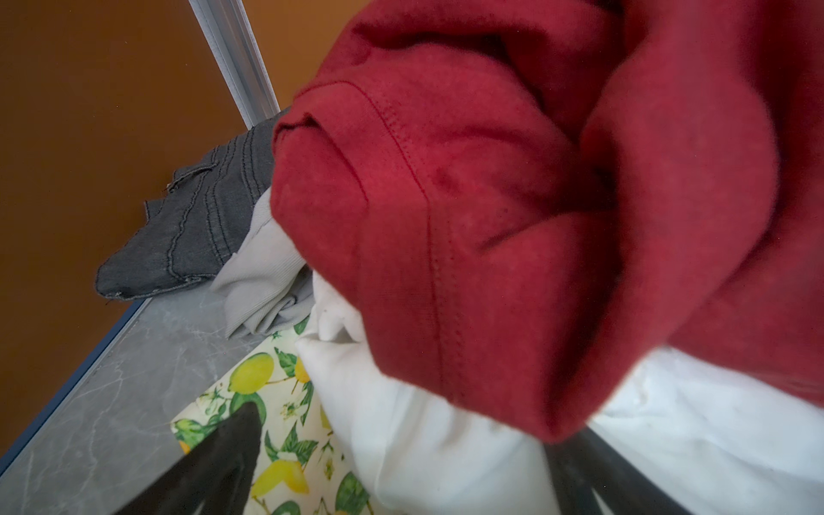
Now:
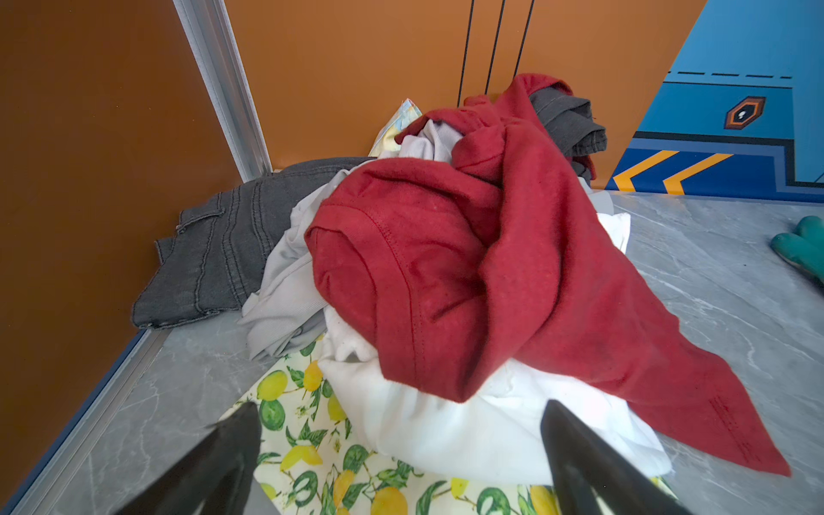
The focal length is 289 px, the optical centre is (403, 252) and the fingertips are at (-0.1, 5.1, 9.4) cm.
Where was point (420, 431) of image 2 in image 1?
[458, 473]
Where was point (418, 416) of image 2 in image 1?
[455, 444]
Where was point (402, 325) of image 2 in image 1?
[413, 267]
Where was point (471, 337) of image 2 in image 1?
[568, 288]
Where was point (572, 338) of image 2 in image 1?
[800, 295]
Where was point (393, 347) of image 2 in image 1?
[392, 312]
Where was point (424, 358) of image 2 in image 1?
[459, 335]
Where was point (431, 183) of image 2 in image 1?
[469, 21]
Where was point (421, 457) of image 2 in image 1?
out of view
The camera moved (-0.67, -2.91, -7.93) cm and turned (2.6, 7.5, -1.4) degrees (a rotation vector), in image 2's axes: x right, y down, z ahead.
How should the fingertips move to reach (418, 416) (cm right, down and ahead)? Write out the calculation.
In image 1: (455, 444)
Lens distortion: small, but non-square pixels can throw off triangulation
Depth ≈ 16.3 cm
Right of the camera ≈ 0.9 cm
Down from the camera ≈ 8.7 cm
Offset = (right, down, depth) − fingertips = (0.9, 8.7, 16.3) − (-0.1, 5.1, 9.4) = (1.0, 3.6, 6.9) cm
Between the fingers? no
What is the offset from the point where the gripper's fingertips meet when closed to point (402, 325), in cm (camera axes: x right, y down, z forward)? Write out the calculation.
In image 1: (413, 267)
Lens distortion: small, but non-square pixels can throw off triangulation
Depth ≈ 14.6 cm
Right of the camera ≈ 0.0 cm
Down from the camera ≈ 3.4 cm
Offset = (right, down, depth) − fingertips = (0.0, 3.4, 14.6) − (-0.1, 5.1, 9.4) = (0.1, -1.7, 5.2) cm
Between the fingers? no
